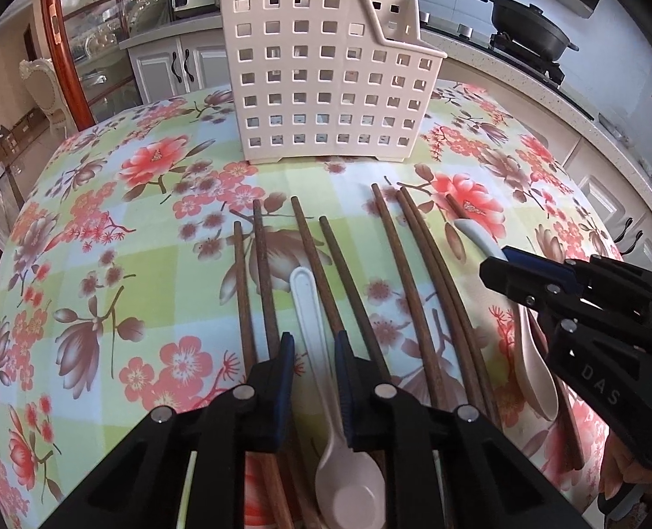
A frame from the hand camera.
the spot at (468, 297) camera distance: 0.153 meters
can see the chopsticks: yes
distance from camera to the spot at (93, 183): 0.188 meters
